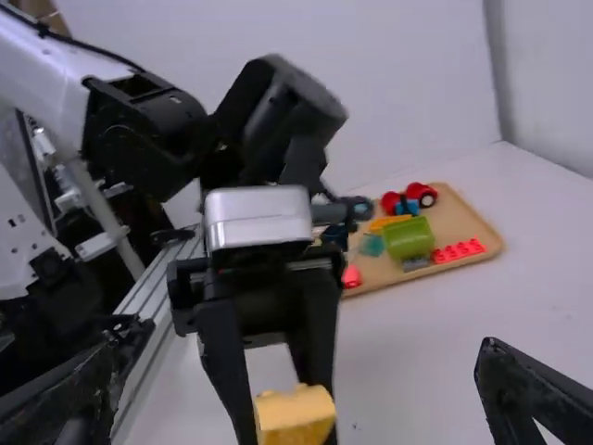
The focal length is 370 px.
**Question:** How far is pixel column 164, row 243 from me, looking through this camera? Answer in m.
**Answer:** 0.824 meters

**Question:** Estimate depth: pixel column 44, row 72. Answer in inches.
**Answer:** 9.2 inches

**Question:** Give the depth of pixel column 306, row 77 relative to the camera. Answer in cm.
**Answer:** 24.3 centimeters

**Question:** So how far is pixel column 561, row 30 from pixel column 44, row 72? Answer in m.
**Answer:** 0.676 meters

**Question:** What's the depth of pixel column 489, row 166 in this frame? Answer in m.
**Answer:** 0.697 meters

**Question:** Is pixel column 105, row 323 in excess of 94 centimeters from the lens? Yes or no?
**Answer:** no

